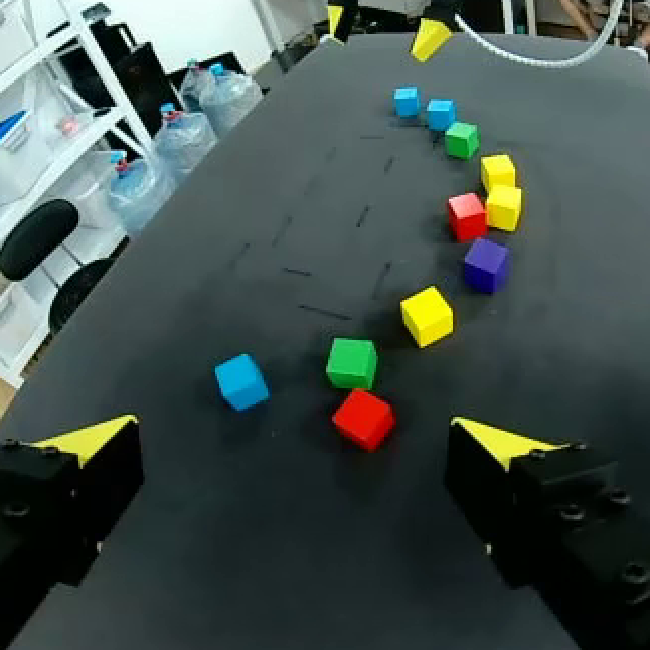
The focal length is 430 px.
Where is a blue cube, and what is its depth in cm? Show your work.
Location: (242, 385)
Endpoints: (229, 360), (252, 405)
Size in pixels = √((252 − 229)² + (405 − 360)²) = 51 px
Physical size ≈ 4.1 cm
Distance from the camera = focal length × physical size / size in pixels = 430 × 4.1 / 51 = 34.6 cm
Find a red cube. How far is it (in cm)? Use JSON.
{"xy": [363, 419], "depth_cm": 27.1}
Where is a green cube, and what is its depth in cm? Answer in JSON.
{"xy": [355, 359], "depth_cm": 30.6}
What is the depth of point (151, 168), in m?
1.58
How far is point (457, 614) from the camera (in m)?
0.18
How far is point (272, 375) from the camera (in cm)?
35.3
